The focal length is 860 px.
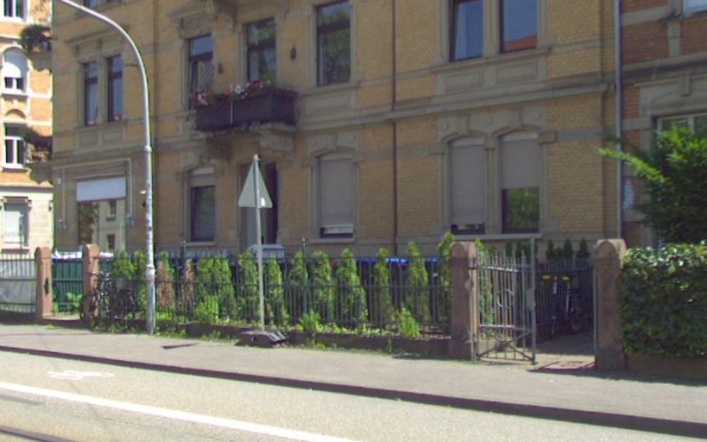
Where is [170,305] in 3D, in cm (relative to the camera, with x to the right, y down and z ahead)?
(-353, 158, 1625)

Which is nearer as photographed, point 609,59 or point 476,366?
point 476,366

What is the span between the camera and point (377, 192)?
20083mm

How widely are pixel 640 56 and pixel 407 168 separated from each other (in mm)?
5250

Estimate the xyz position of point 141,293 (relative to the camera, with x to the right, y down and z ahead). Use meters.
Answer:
(-4.16, 1.37, 16.43)

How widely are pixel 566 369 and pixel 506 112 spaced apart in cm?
731

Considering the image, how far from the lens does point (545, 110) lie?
17591 millimetres

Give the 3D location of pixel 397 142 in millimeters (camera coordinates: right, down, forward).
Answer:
(935, -1714, 19608)

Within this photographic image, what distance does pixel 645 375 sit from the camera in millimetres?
10507

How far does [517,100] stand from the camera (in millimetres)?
17990

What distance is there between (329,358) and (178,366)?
2.31m

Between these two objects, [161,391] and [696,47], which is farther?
[696,47]

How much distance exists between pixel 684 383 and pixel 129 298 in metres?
9.76

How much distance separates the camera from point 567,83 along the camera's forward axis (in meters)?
17.4

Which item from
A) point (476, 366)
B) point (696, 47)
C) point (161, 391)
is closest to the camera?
point (161, 391)

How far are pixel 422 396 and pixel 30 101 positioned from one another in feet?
128

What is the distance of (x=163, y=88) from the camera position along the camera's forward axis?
80.6 ft

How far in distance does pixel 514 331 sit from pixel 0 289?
11.5 metres

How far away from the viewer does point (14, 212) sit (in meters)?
43.0

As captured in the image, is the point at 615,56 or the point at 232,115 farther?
the point at 232,115

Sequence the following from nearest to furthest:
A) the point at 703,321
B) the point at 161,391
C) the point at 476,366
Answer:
1. the point at 703,321
2. the point at 161,391
3. the point at 476,366

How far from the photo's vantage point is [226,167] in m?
22.8

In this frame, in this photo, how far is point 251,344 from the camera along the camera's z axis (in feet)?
44.7
